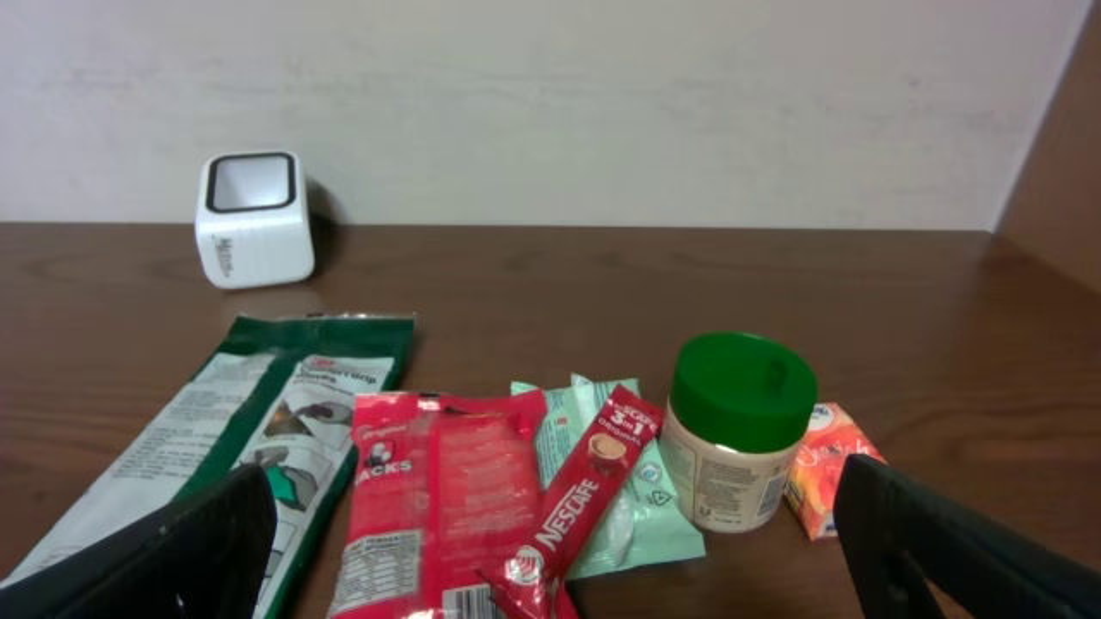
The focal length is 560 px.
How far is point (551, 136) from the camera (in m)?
0.565
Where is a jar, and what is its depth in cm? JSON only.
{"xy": [744, 394], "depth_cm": 25.0}
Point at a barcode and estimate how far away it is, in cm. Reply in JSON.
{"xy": [775, 489], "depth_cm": 26.9}
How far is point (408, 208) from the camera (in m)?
0.600
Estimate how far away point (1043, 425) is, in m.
0.357
